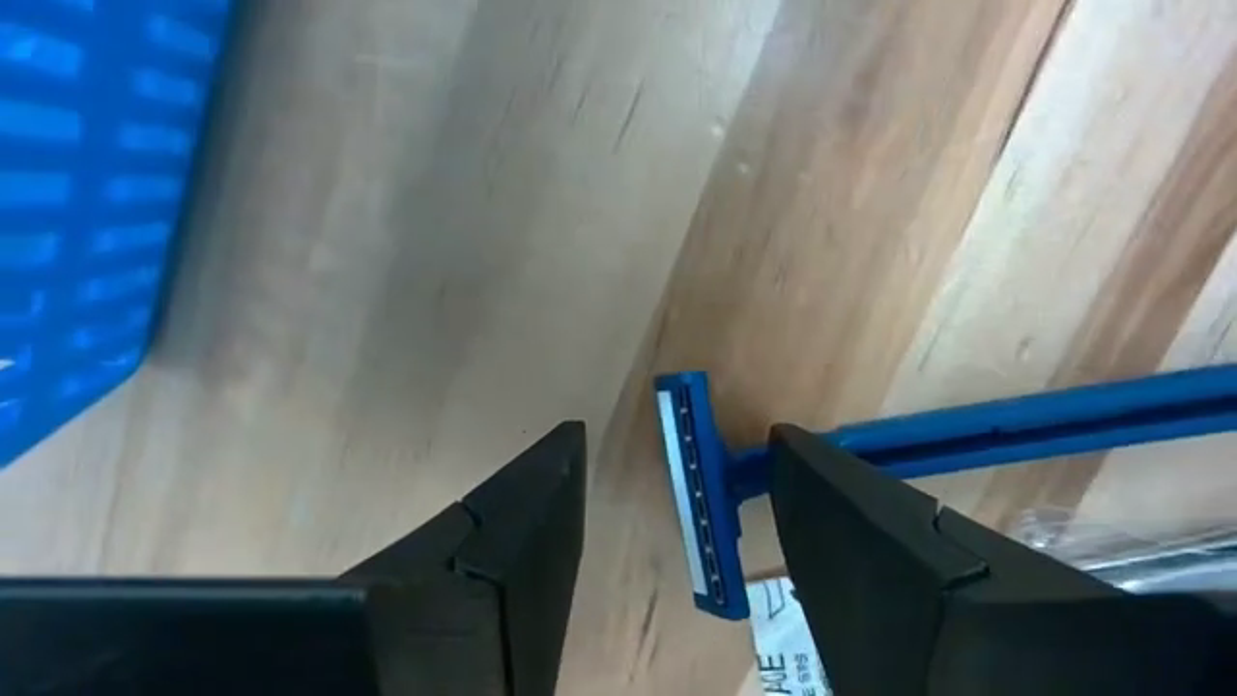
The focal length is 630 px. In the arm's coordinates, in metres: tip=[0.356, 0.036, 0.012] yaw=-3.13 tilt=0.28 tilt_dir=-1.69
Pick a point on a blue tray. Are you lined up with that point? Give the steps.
Blue tray: pixel (109, 60)
Going straight down, the gripper lands at: (680, 462)
Error right in the picture ≈ -0.069 m
Error up in the picture ≈ 0.055 m
Picture right, in the arm's axes = (cos(yaw), sin(yaw)) = (cos(-3.13), sin(-3.13)) = (-1.000, -0.012)
Picture up, in the arm's axes = (-sin(yaw), cos(yaw)) = (0.012, -1.000)
Move = error right × picture right + error up × picture up = -0.069 × (-1.000, -0.012) + 0.055 × (0.012, -1.000) = (0.070, -0.054) m
Goal = tip + move = (0.356, 0.036) + (0.070, -0.054) = (0.426, -0.018) m
Length of the move = √(0.070² + (-0.054)²) = 0.088 m
Lined up (within 0.02 m)? 0.088 ≥ 0.02, so no
